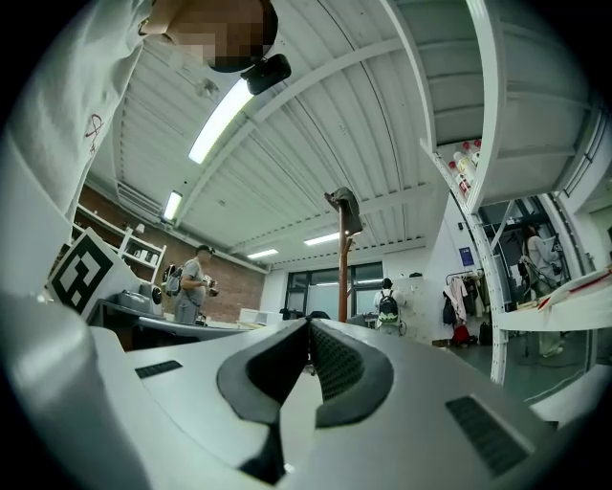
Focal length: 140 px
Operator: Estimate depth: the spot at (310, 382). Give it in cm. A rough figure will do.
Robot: 182cm, roughly.
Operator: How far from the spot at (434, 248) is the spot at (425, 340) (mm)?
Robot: About 2118mm.
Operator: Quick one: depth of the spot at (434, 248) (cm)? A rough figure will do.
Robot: About 288cm.
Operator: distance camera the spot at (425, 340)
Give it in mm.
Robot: The spot at (425, 340) sits about 2136mm away.
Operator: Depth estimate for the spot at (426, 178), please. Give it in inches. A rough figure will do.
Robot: The camera is 68in from the spot at (426, 178).
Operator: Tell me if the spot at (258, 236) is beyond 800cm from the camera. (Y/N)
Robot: N.
